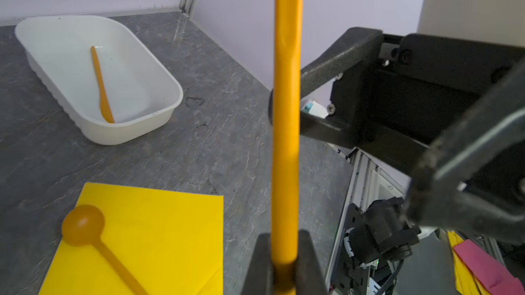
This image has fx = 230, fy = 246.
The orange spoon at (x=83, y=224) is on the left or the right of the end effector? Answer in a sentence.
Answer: The side of the gripper that the orange spoon at (x=83, y=224) is on is the left.
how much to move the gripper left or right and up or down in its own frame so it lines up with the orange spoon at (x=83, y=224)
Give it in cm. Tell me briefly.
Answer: Shift 23.3 cm to the left and 15.1 cm down.
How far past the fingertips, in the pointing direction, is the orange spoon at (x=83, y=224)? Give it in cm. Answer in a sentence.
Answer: The axial distance from the jaws to the orange spoon at (x=83, y=224) is 13.8 cm.
